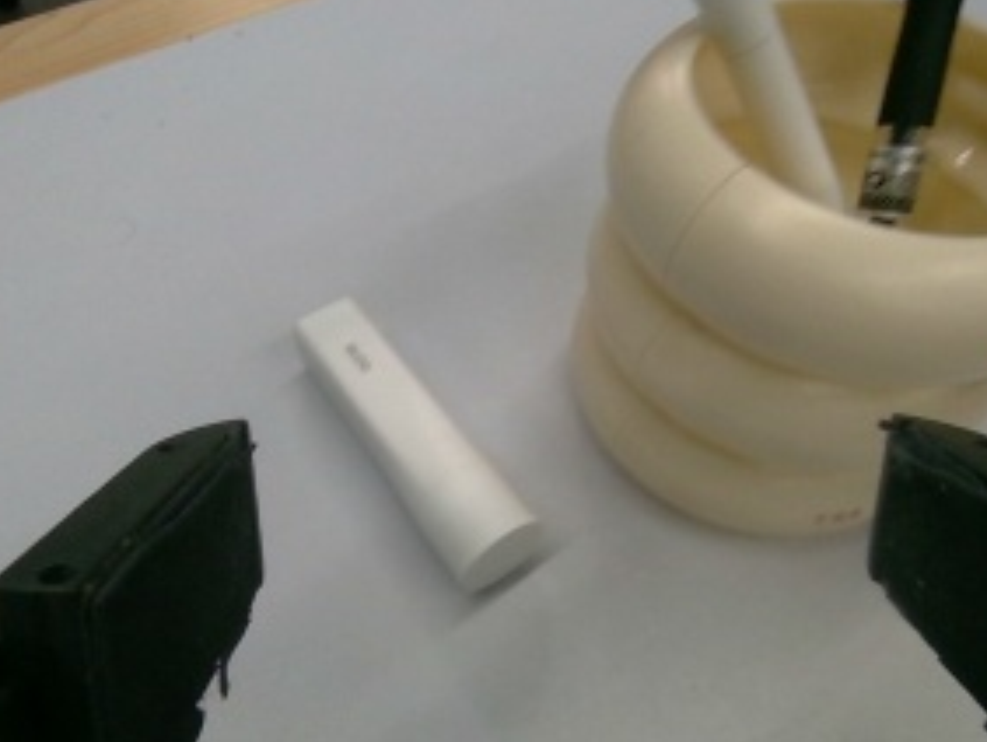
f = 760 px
**If a laser dot intended for the black pen at (915, 82) fell on the short white tube, would the dot be off to the right or left of where it should be?**
Left

**From the camera's view, the space between the white pen at (768, 89) and the short white tube lies on which side of the short white tube, right or left?**
Right

**Using top-left origin pixel coordinates, which of the black pen at (915, 82) or the short white tube has the minimum vertical coordinate?**
The black pen

